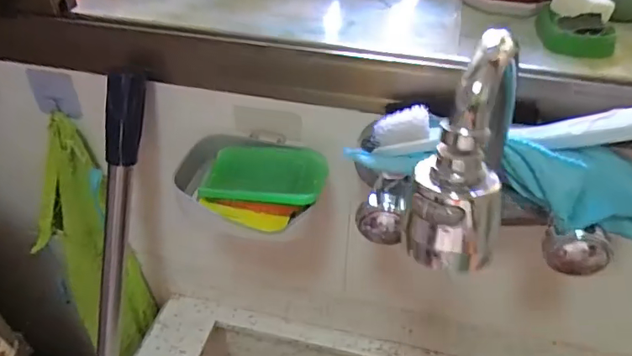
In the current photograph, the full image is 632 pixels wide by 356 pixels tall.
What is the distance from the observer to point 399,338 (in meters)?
0.633

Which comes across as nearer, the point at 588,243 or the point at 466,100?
the point at 466,100

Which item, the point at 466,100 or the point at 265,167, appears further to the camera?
the point at 265,167

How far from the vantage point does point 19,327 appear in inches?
35.46

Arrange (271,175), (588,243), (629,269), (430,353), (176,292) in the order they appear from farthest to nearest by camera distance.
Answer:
(176,292)
(430,353)
(629,269)
(271,175)
(588,243)

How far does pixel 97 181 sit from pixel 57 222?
8.4 cm

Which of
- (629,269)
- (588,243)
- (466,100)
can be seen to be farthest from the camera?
(629,269)

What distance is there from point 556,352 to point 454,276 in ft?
0.530

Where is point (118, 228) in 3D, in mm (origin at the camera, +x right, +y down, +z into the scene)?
(-208, 54, 531)

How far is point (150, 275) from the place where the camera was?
0.700m

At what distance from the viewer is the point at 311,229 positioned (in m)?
0.559

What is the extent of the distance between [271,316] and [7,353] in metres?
0.314

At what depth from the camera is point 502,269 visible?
1.828ft

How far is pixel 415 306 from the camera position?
60.6cm

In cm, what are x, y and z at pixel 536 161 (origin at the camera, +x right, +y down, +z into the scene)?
(16.1, -1.2, 36.7)

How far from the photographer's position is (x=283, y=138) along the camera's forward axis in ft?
1.606

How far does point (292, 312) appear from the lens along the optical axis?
659mm

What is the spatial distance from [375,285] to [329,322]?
0.088 metres

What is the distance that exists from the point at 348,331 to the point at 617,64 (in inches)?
16.97

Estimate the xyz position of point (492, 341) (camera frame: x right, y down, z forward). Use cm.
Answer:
(21.4, 19.9, 61.2)

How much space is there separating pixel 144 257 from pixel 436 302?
38.4 centimetres

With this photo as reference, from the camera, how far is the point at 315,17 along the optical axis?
1.950ft

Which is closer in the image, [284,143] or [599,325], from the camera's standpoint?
[284,143]
